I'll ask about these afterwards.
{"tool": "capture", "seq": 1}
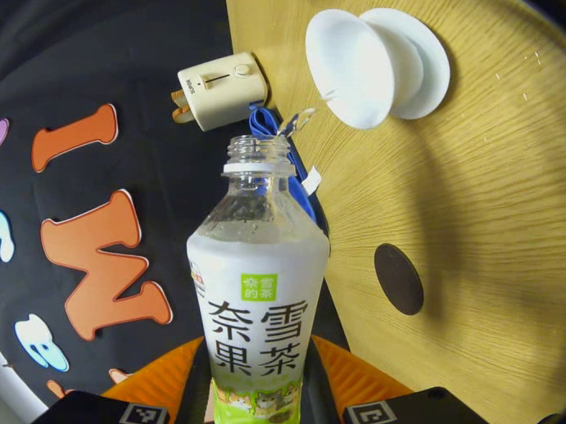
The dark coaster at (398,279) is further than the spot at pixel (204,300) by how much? Roughly 18.2 cm.
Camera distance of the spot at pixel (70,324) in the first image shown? Its depth is about 44.6 cm.
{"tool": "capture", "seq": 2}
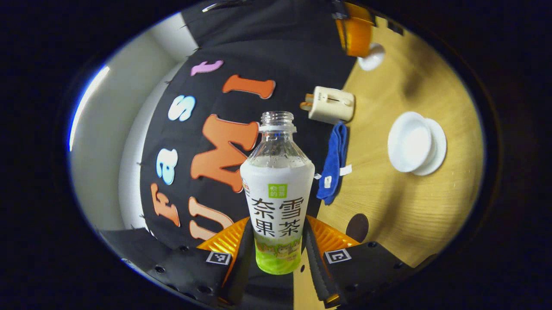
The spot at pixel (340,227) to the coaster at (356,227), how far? roughly 8.4 cm
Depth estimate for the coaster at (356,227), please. It's 23.3 cm away.
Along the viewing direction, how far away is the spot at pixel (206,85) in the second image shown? Somewhere near 64.4 cm.
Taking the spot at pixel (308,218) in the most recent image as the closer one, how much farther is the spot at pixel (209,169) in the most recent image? That's about 46.4 cm.
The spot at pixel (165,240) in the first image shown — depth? 52.6 cm or so.
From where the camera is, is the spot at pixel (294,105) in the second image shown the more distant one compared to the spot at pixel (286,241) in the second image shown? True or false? True.
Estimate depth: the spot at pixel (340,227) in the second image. Estimated at 30.6 cm.
